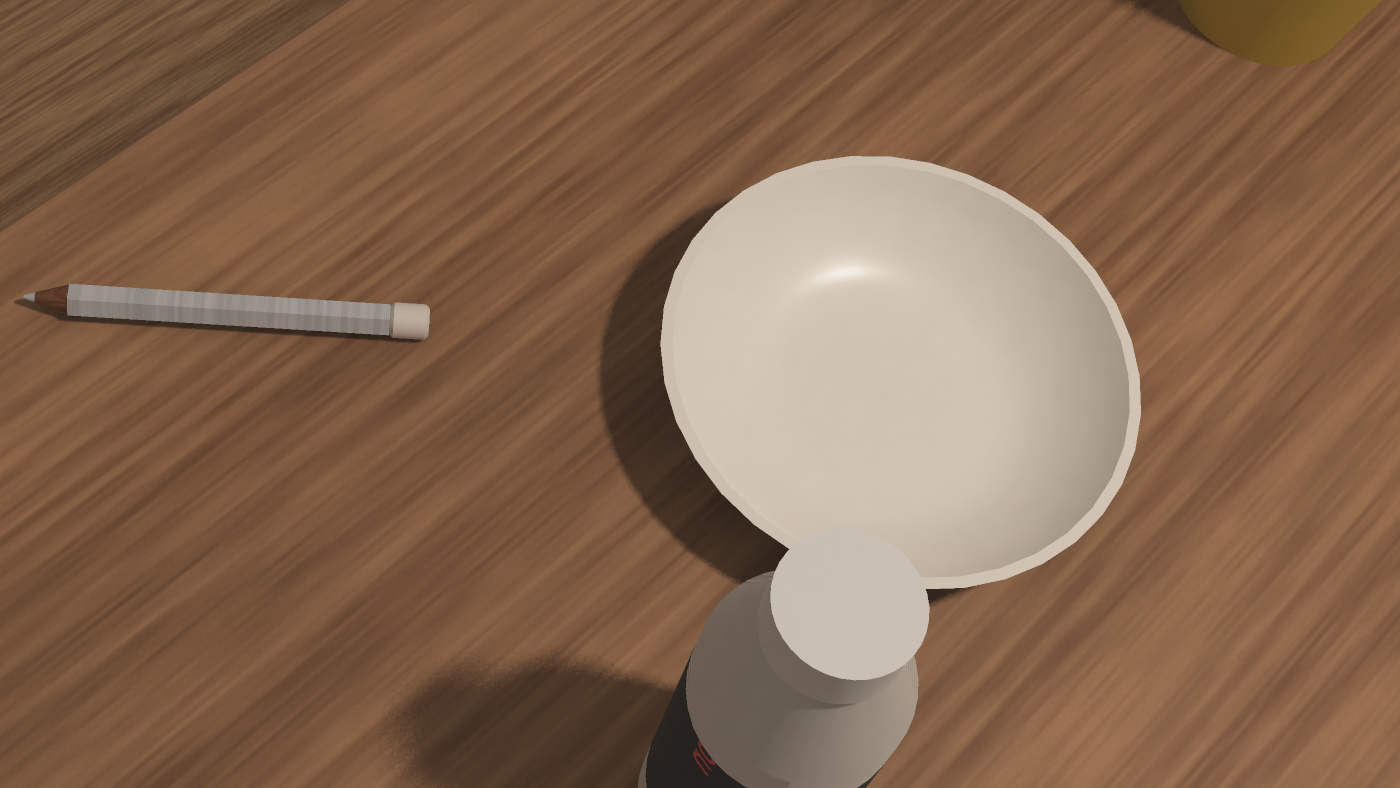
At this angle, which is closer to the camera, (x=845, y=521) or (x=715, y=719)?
(x=715, y=719)

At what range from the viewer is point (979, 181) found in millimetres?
545

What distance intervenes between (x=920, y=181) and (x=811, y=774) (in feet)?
0.668

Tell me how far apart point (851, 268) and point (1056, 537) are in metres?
0.097

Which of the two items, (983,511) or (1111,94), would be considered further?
(1111,94)

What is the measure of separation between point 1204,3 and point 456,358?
0.254 m

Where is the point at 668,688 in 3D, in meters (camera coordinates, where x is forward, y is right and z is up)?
(0.491, -0.008, -0.071)

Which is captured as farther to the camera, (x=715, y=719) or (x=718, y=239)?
(x=718, y=239)

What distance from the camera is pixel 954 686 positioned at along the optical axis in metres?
0.503

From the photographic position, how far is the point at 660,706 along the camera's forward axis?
19.22 inches

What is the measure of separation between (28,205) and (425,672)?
1156 millimetres

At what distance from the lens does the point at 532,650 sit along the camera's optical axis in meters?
0.489

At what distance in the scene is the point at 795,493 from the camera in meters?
0.514

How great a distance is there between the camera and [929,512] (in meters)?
0.520

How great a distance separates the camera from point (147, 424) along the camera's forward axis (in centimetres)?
50.1

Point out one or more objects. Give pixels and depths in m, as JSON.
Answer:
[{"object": "bottle", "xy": [799, 673], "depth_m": 0.371}]

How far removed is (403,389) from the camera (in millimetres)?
517

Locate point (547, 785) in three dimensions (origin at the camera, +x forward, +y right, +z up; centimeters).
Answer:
(47.4, -3.6, -9.1)
